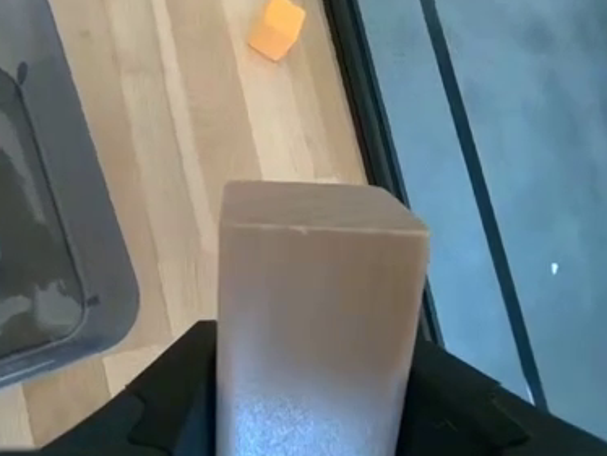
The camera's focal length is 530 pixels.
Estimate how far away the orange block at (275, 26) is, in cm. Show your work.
Real size ≈ 3.0 cm
Endpoints: (260, 18), (295, 38)
Size in the image = √((295 − 260)² + (38 − 18)²) = 40 px
Distance = focal length × real size ÷ size in the image = 530 × 3.0 ÷ 40 = 39.8 cm
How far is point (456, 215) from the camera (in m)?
1.743
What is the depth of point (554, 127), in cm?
206.7
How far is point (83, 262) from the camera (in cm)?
32.6
